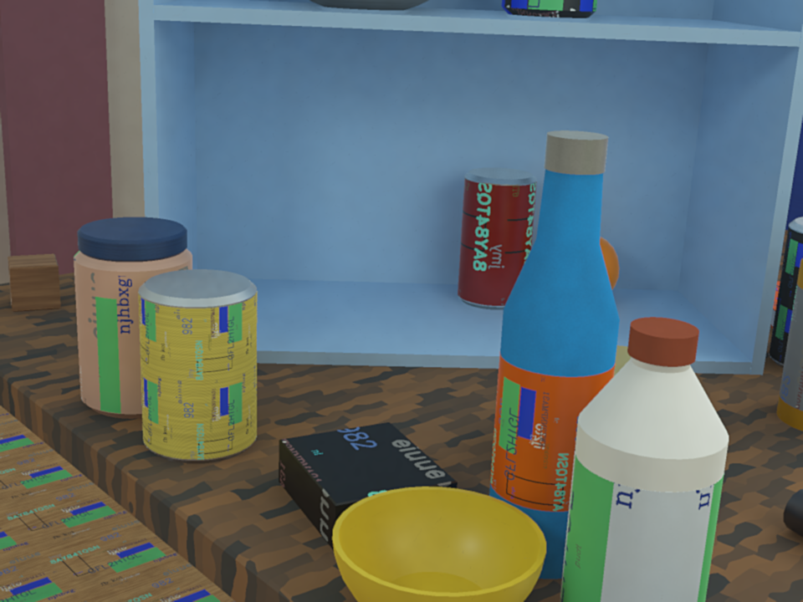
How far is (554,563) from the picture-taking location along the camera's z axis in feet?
1.83

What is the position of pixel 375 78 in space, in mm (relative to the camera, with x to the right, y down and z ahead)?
(-25, -208, 986)

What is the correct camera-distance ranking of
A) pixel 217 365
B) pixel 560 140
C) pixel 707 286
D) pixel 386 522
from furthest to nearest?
pixel 707 286 > pixel 217 365 > pixel 386 522 > pixel 560 140

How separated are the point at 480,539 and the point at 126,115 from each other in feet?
8.64

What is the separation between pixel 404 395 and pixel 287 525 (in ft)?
0.69

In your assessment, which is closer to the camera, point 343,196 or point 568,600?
point 568,600

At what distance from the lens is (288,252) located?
40.63 inches

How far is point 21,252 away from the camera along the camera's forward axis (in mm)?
2746

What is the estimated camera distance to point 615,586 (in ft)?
1.56

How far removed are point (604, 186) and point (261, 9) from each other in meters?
0.41

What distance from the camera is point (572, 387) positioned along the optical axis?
0.53m

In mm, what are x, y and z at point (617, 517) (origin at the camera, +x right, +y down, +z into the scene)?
(95, 95, 466)

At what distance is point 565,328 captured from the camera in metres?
0.52

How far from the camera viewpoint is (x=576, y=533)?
489mm

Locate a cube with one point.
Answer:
[33,283]

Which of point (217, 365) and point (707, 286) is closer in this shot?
point (217, 365)

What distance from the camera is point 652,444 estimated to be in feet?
1.49

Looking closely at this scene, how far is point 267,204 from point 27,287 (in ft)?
0.76
